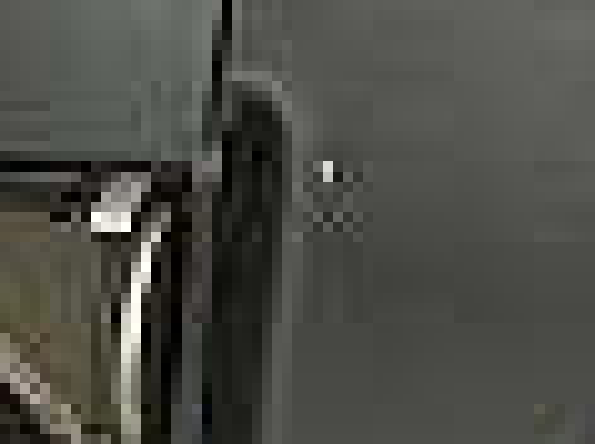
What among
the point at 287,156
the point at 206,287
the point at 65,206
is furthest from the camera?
the point at 287,156

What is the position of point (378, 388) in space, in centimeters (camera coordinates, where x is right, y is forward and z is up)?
(3.1, 38.4, -6.7)

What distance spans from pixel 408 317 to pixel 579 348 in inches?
2.49

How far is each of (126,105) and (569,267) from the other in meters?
0.206

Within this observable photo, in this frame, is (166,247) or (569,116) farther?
(569,116)

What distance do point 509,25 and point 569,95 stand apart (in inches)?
1.50

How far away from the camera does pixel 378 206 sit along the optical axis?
395 millimetres

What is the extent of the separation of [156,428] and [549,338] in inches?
6.18

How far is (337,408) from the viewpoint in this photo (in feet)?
1.256

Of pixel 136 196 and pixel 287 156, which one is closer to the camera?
pixel 136 196

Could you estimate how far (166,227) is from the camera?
0.332 m

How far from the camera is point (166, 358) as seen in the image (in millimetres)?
347

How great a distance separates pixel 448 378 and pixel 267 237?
91mm

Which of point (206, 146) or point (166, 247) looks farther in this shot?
point (206, 146)

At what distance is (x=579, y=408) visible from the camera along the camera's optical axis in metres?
0.381

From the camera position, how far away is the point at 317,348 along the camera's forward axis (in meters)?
0.386

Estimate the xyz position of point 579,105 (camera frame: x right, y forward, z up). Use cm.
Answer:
(10.9, 40.0, 4.6)

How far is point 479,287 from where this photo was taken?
1.276ft

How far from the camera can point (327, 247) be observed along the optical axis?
1.286 ft

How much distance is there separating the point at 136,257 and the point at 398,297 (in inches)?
4.70

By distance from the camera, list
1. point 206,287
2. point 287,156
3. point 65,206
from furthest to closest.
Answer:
point 287,156 > point 206,287 > point 65,206

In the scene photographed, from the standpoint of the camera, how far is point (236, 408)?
0.382 meters

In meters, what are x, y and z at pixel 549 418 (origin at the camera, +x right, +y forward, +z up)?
(0.094, 0.381, -0.076)
